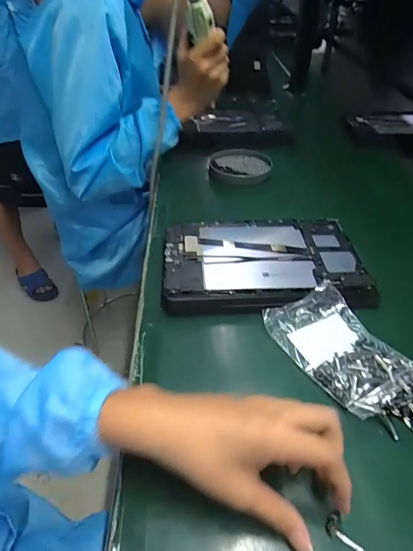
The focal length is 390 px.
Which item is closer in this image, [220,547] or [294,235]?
[220,547]

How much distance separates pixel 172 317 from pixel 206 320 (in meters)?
0.038

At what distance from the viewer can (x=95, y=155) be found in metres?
0.711

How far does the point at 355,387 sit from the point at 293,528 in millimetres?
140

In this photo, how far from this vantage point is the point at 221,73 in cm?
68.1

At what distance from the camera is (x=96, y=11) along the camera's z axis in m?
0.576

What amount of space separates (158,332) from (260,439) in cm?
19.6

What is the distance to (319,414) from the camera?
284 mm

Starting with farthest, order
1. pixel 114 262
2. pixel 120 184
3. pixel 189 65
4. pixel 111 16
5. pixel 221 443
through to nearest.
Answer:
pixel 114 262 > pixel 120 184 > pixel 189 65 > pixel 111 16 > pixel 221 443

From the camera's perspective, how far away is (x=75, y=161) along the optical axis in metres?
0.713

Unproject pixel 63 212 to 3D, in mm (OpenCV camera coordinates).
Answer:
(-333, -147, 915)

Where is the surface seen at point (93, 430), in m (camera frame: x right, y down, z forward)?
(-0.079, 0.108, 0.272)

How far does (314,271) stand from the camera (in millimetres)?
468

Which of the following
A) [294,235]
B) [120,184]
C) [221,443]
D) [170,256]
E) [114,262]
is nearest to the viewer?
[221,443]

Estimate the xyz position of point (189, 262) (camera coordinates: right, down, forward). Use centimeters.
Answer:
(-2.0, -1.6, 47.1)

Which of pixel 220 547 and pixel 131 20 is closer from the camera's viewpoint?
pixel 220 547

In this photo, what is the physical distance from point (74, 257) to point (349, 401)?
2.593ft

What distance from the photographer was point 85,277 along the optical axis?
100.7 cm

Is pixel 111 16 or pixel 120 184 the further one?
pixel 120 184

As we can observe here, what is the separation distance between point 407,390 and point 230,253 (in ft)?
0.810

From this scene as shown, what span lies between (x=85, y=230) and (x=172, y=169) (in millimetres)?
260

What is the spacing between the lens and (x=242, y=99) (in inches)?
43.82

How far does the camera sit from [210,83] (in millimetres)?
691
